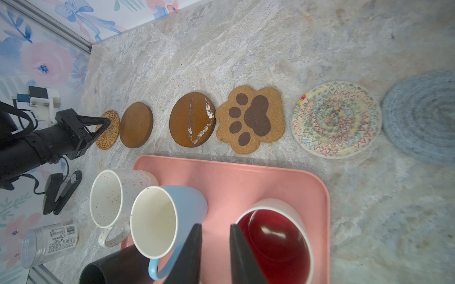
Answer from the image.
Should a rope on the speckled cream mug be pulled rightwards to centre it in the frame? yes
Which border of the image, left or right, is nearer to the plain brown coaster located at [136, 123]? left
